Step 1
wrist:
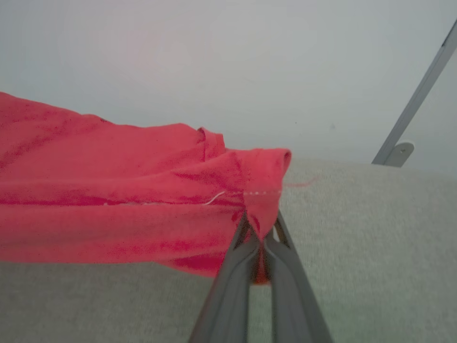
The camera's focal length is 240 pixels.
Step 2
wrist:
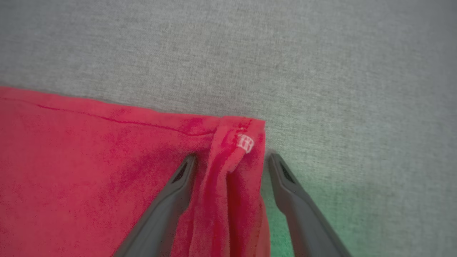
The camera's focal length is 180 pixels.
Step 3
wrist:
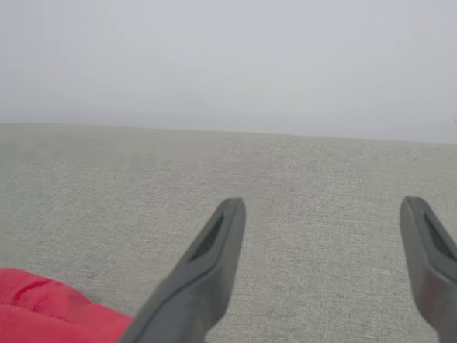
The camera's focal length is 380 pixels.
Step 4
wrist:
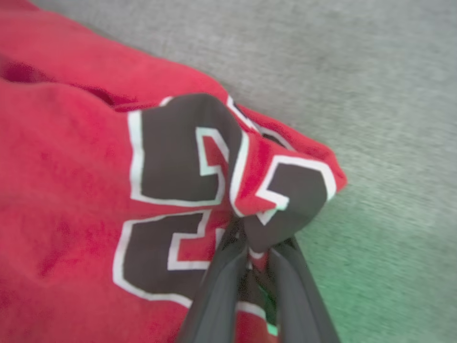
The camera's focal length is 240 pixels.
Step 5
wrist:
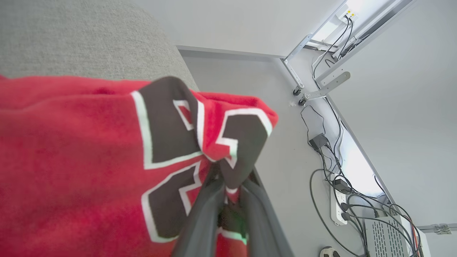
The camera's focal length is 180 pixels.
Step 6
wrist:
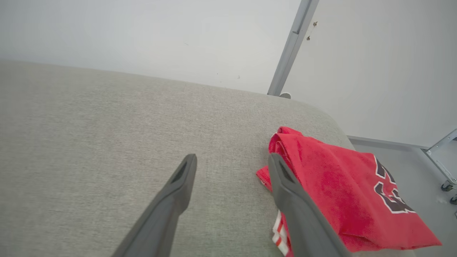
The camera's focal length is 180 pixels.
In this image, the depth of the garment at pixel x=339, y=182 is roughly 17.9 centimetres.
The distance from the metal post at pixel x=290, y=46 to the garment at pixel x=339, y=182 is 43.8 centimetres.
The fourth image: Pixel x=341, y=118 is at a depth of 9.2 centimetres.
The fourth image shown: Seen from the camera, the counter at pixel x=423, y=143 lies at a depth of 8.7 centimetres.
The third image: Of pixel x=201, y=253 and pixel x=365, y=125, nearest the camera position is pixel x=201, y=253.
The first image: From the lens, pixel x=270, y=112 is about 41.6 centimetres away.
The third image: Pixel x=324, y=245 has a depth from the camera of 29.1 centimetres.
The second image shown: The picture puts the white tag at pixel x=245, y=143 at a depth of 8.9 centimetres.
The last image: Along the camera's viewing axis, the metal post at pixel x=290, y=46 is 50.2 centimetres out.
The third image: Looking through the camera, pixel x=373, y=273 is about 26.3 centimetres away.
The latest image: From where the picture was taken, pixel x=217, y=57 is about 50.8 centimetres away.
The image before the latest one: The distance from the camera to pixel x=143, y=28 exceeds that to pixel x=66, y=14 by 6.2 centimetres.
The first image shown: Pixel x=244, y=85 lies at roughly 38.4 centimetres from the camera.
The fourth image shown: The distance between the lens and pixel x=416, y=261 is 8.8 centimetres.
